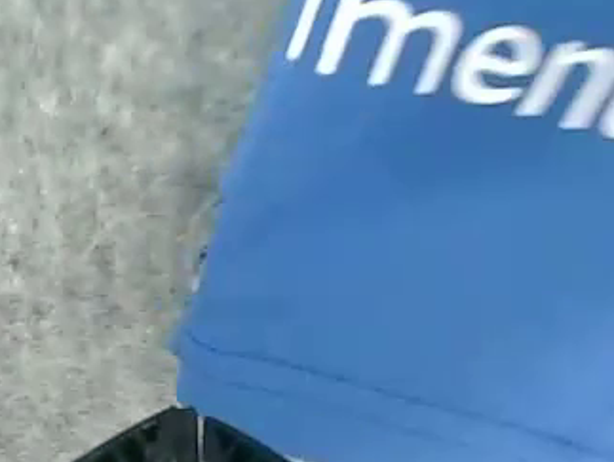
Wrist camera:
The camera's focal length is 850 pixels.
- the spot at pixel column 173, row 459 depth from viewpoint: 12.0 cm
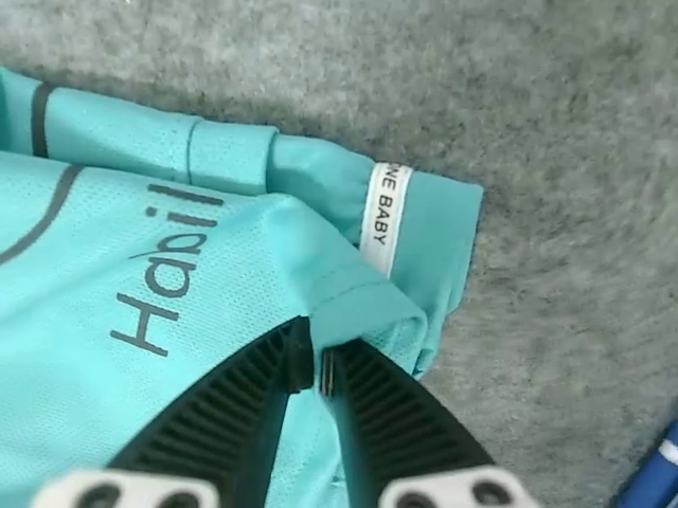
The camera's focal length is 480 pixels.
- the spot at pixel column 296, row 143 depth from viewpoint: 12.5 cm
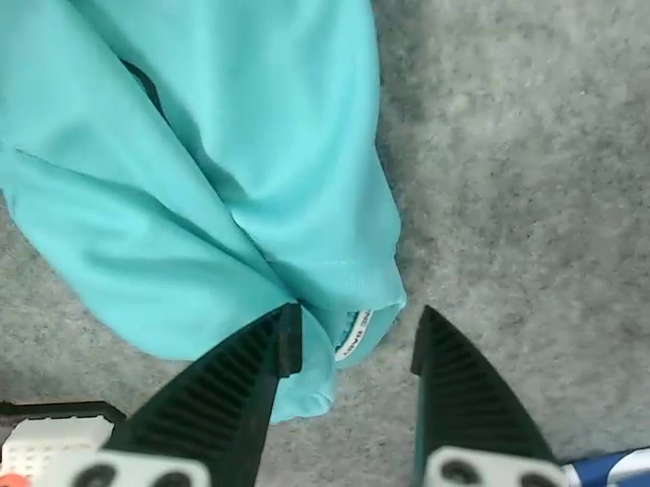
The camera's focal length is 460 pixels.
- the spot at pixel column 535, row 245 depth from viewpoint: 18.4 cm
